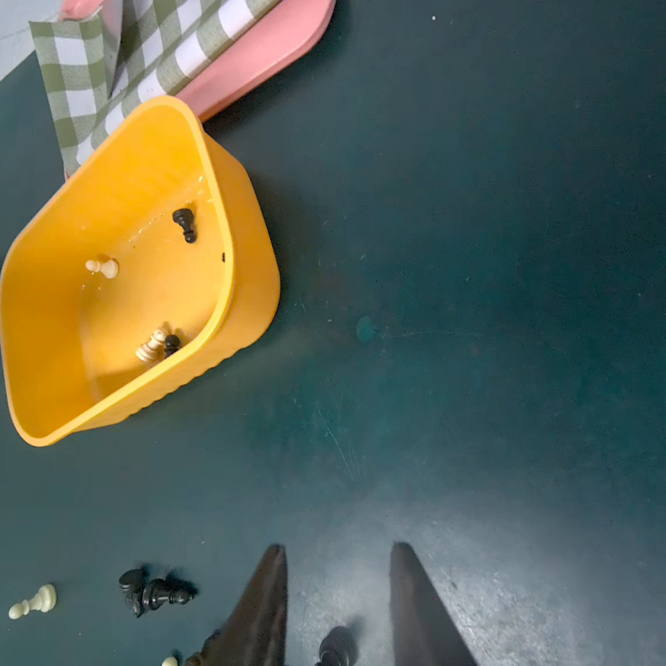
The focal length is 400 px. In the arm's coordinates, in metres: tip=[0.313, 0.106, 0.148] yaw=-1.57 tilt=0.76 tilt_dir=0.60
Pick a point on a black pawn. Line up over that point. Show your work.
Black pawn: at (336, 649)
Going straight down, the gripper lands at: (449, 478)
Error right in the picture ≈ -0.067 m
Error up in the picture ≈ -0.096 m
Picture right, in the arm's axes = (cos(yaw), sin(yaw)) = (cos(-1.57), sin(-1.57)) = (0.001, -1.000)
Picture up, in the arm's axes = (-sin(yaw), cos(yaw)) = (1.000, 0.001)
Move = error right × picture right + error up × picture up = -0.067 × (0.001, -1.000) + (-0.096) × (1.000, 0.001) = (-0.096, 0.067) m
Goal = tip + move = (0.313, 0.106) + (-0.096, 0.067) = (0.217, 0.173) m
Distance to move = √((-0.096)² + 0.067²) = 0.117 m
Lined up already (within 0.02 m)? 0.117 ≥ 0.02, so no
